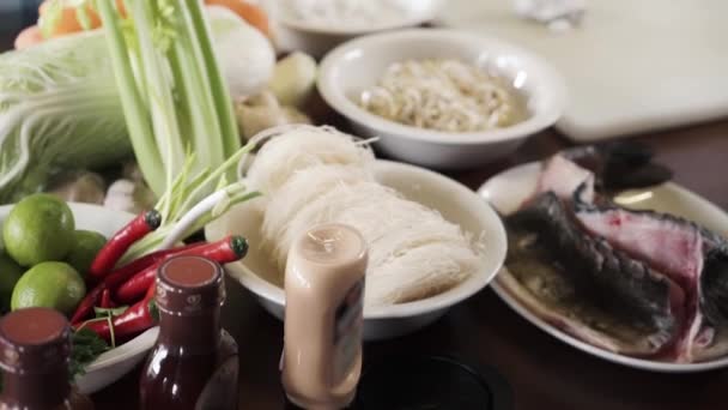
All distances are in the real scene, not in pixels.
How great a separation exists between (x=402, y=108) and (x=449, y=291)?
17.4 inches

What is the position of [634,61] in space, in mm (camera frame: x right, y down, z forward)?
(486, -258, 1507)

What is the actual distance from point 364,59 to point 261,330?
587 millimetres

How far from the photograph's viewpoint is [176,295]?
56 centimetres

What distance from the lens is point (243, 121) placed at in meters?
1.10

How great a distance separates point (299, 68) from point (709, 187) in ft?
1.98

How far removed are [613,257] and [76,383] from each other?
1.78 ft

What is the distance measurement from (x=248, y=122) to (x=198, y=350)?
0.53m

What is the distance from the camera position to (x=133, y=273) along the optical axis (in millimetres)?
778

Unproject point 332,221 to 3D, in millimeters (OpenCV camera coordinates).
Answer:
(-32, 16, 848)

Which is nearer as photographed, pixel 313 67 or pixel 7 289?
pixel 7 289

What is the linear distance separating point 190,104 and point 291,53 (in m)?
0.45

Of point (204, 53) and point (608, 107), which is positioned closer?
point (204, 53)

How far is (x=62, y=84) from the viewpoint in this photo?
3.22 ft

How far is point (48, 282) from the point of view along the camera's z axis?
0.72m

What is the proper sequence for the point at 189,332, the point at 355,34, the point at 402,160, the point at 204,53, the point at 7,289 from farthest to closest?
the point at 355,34 > the point at 402,160 > the point at 204,53 > the point at 7,289 > the point at 189,332

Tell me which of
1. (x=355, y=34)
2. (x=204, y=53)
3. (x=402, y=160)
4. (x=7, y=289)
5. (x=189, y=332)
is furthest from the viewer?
(x=355, y=34)

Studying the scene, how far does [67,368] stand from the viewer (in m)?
0.53

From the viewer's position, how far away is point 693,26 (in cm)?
170

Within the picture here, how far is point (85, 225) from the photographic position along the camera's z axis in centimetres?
85

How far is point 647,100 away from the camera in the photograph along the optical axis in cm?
133

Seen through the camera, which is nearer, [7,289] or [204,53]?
[7,289]

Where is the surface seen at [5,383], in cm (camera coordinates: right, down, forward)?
(-22, 11, 52)
